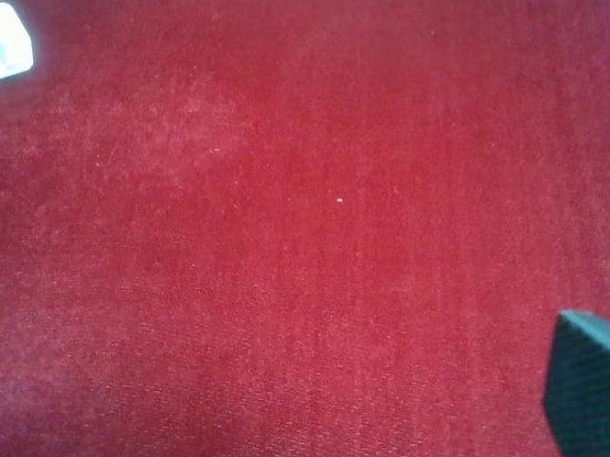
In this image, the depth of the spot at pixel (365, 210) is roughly 43.6 cm.
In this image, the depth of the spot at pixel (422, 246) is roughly 41.7 cm.
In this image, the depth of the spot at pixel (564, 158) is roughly 44.5 cm.
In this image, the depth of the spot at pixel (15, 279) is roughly 43.3 cm.
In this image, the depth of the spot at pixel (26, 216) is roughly 46.0 cm.
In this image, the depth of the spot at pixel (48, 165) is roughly 48.5 cm.
